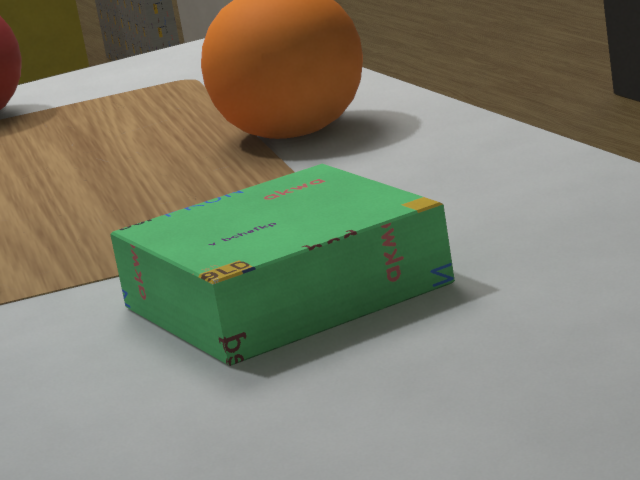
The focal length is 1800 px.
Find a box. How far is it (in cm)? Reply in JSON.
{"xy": [282, 260], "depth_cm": 55.5}
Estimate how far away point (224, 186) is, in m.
0.736
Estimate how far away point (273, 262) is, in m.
0.554
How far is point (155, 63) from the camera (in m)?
0.982
